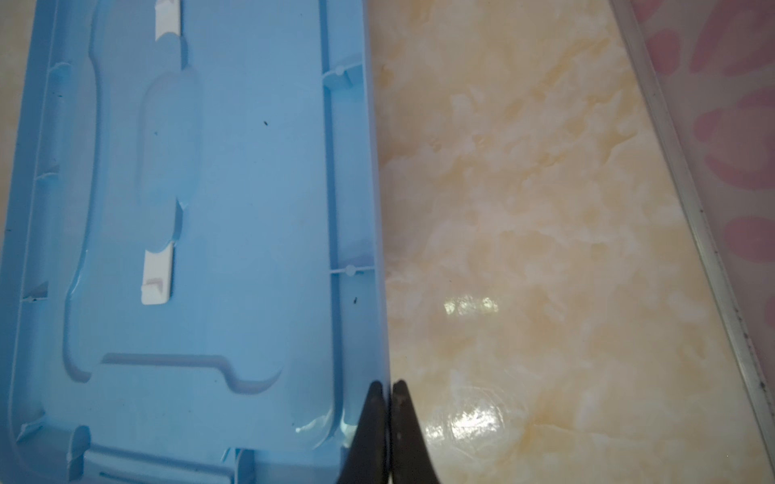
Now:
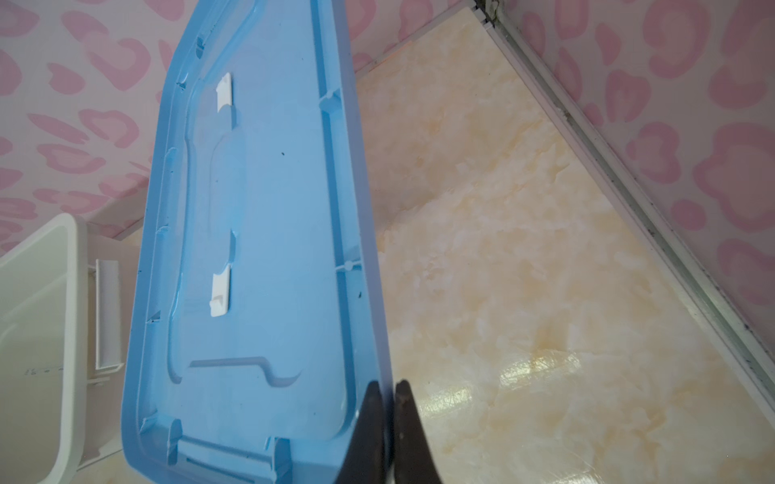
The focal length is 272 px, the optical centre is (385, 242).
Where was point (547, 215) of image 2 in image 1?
[586, 218]
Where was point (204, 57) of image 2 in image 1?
out of view
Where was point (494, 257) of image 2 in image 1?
[491, 275]
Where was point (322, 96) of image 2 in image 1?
moved
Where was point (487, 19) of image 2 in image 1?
out of view
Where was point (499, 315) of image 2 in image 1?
[485, 368]
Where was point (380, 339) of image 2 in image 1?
moved
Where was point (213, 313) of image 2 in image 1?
moved
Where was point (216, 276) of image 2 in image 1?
moved
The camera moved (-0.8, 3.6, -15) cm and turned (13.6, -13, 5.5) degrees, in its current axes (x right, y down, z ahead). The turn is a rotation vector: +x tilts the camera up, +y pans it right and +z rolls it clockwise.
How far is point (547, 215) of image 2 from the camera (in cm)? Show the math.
In image 1: (586, 218)
Lens distortion: small
With the camera's turn undone = (586, 218) rotated by (-13.6, 13, -5.5) degrees = (701, 258)
Shift in x = 701 − 547 = 154 px
Pixels from centre = 701 − 385 = 316 px
Depth = (focal length × move right − pixels from centre × move ahead) ÷ shift = (272 × (-0.8) − 316 × (-15)) ÷ 154 = (-217.6 − (-4740)) ÷ 154 = 4522.4 ÷ 154 = 29.4 cm
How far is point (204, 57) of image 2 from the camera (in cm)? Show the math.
In image 1: out of view, so can't triangulate
Estimated depth ≈ 22.9 cm
